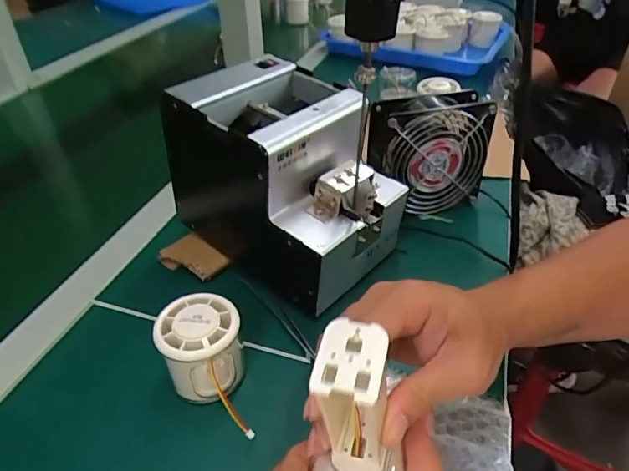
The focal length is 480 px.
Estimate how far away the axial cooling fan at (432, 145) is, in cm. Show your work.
Edges: (367, 150), (488, 150)
Physical size ≈ 12.7 cm
Size in the image = 488 - 367 = 121 px
Distance = focal length · physical size / size in the image = 480 · 12.7 / 121 = 50.4 cm
